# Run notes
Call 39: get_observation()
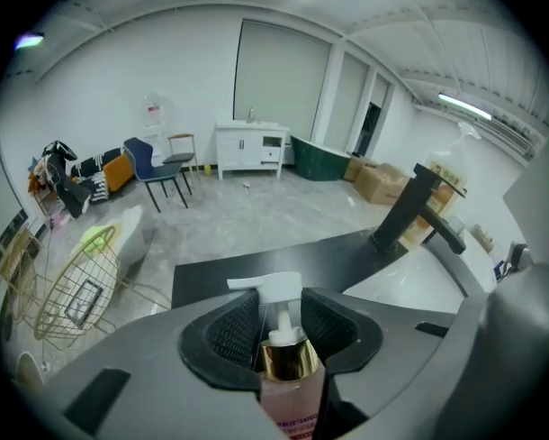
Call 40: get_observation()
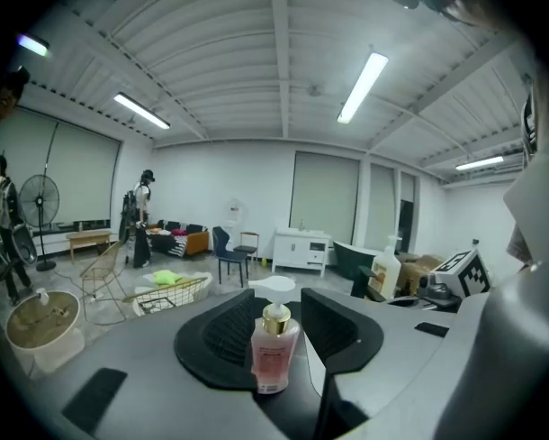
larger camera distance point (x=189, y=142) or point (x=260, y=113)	Point (x=189, y=142)
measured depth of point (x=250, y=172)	301cm
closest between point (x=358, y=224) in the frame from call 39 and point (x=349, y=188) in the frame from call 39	Point (x=358, y=224) in the frame from call 39
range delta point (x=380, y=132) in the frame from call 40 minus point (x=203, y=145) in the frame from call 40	-95cm
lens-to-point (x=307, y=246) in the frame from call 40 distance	246cm
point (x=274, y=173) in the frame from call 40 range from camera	300cm
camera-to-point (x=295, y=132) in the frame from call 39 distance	248cm
